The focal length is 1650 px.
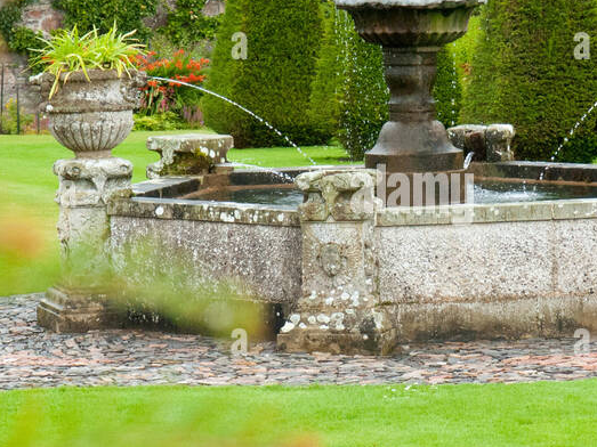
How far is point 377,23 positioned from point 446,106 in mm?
10153

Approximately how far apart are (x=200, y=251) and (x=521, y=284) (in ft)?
6.50

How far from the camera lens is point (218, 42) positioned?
23707 mm

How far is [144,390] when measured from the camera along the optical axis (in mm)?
8437

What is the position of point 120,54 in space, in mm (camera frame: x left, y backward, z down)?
(1181, -11126, -1128)

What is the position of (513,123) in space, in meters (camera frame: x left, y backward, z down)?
(-2.56, -19.63, -1.19)

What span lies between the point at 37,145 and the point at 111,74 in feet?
41.4

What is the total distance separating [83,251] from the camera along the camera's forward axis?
1.90 meters

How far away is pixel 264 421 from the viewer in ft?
5.25

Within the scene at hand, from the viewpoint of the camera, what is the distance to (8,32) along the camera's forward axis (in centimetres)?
2760

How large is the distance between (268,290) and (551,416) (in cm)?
268

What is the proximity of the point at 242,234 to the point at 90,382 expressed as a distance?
1695 mm

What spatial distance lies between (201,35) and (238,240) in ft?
61.3

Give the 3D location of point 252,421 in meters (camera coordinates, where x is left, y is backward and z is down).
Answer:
(0.04, -1.55, 0.19)

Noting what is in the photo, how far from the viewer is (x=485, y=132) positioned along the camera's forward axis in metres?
13.5

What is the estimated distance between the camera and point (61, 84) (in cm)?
1075

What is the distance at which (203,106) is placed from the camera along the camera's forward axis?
23.8 meters

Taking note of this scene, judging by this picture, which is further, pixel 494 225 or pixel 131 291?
pixel 494 225

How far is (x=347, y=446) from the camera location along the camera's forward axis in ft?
23.6
